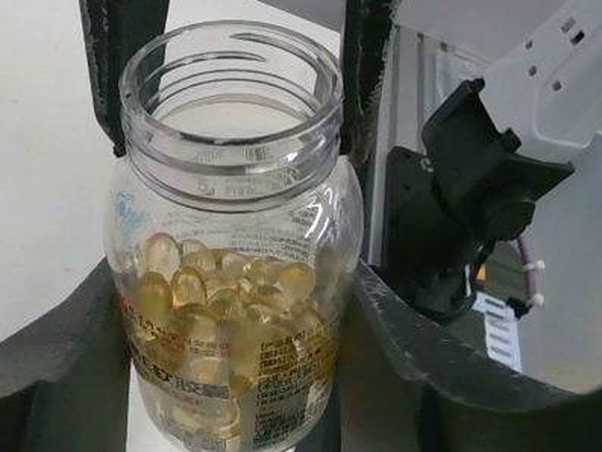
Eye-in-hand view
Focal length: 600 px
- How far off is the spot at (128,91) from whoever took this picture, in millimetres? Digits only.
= 91
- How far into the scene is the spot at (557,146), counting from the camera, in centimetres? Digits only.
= 36.4
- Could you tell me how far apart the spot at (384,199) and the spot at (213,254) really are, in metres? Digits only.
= 0.425
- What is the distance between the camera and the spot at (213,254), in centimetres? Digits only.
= 9.7
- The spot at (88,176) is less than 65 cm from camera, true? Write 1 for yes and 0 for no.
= 1
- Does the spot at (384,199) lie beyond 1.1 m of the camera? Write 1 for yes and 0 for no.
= 0
